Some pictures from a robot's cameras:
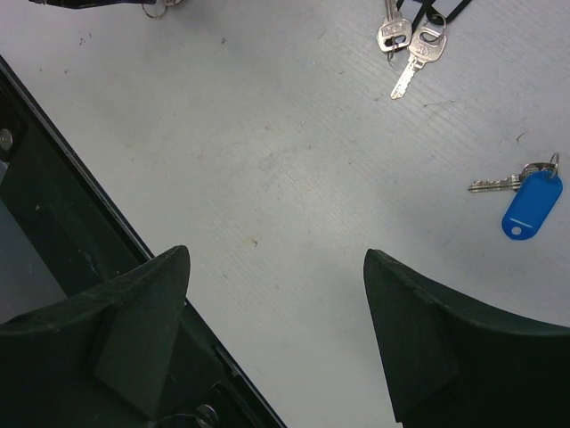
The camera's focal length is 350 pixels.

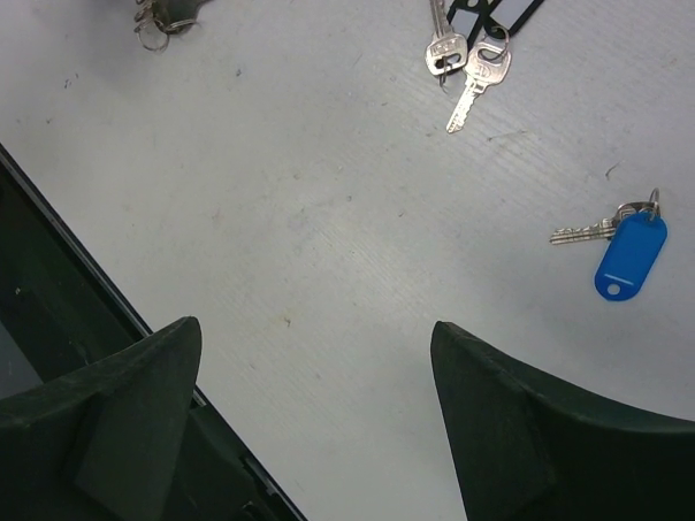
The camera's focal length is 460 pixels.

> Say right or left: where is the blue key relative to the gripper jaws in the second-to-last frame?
right
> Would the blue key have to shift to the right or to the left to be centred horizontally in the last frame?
left
